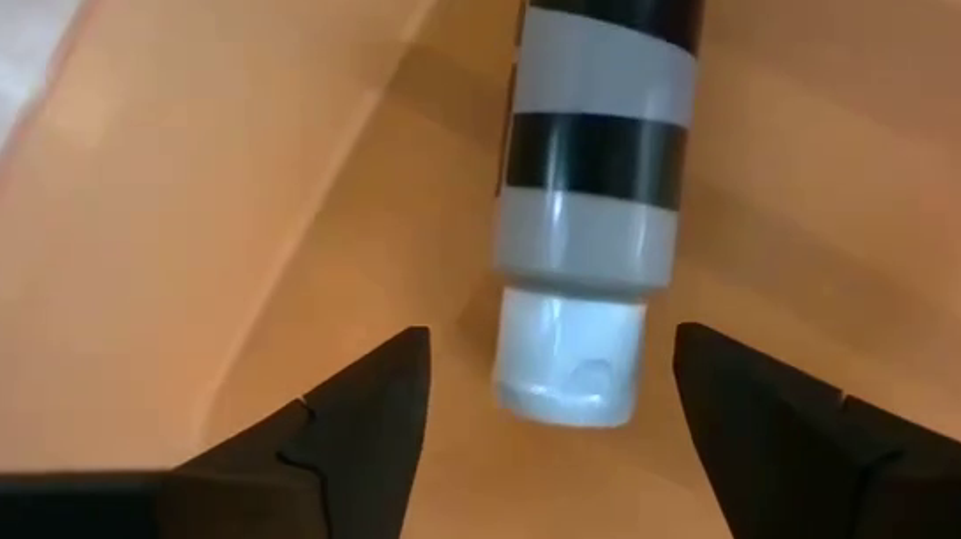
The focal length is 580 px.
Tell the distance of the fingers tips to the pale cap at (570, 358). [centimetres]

1.3 centimetres

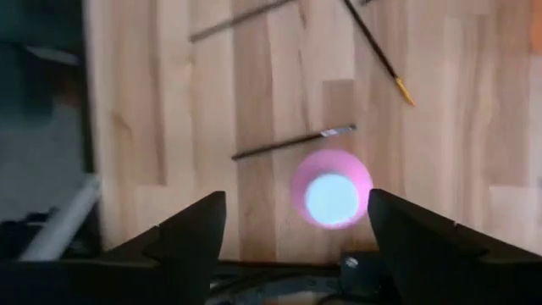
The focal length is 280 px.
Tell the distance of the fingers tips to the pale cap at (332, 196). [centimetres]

3.5 centimetres

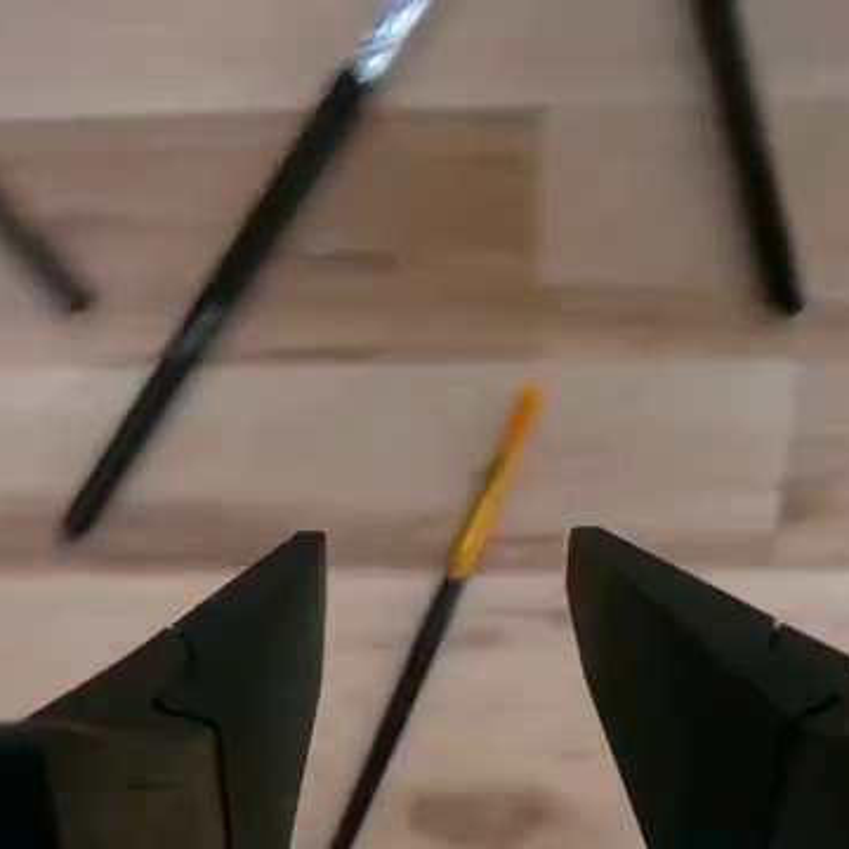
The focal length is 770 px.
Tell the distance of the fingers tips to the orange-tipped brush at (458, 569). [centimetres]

4.6 centimetres

